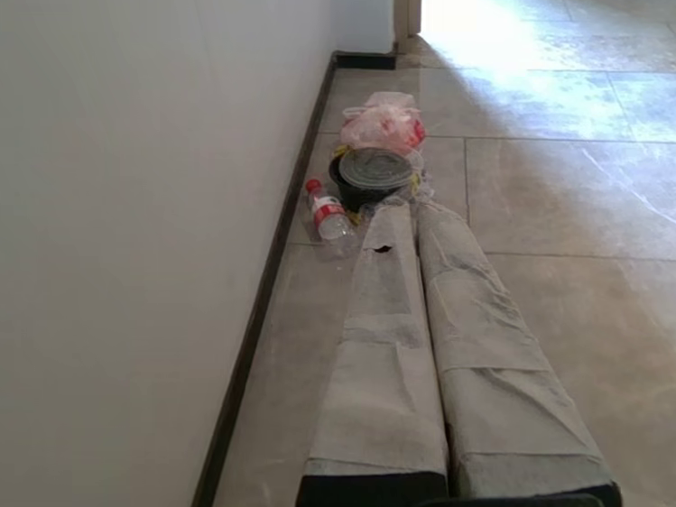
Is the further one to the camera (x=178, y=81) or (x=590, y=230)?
(x=590, y=230)

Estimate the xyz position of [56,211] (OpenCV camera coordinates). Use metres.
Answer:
(-0.212, -0.032, 0.451)

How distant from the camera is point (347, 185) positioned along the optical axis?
1.181 m

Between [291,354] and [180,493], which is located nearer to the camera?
[180,493]

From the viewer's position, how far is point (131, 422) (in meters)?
0.587

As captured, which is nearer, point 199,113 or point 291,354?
point 199,113

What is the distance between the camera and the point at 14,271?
0.409 meters

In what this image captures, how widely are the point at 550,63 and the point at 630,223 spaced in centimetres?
72.6

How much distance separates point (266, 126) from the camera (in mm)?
1035

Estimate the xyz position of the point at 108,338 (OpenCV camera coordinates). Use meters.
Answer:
(-0.205, 0.076, 0.536)

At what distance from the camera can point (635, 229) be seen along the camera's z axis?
3.735 ft

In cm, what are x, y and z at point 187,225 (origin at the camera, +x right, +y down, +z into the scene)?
(-17.8, -3.4, 70.1)

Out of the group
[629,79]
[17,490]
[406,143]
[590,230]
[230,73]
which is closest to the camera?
[17,490]

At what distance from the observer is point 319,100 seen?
4.976 ft

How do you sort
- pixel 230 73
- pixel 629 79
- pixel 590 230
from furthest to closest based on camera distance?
pixel 629 79, pixel 590 230, pixel 230 73

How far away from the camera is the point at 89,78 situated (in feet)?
1.570

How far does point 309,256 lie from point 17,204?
74.9 centimetres

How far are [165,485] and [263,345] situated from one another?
1.121 feet

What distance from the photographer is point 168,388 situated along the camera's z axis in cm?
66.6

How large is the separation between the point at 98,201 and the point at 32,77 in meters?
0.121

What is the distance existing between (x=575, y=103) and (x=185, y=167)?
1.185 m

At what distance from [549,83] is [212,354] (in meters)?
1.244

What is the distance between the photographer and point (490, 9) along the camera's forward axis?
2.010m
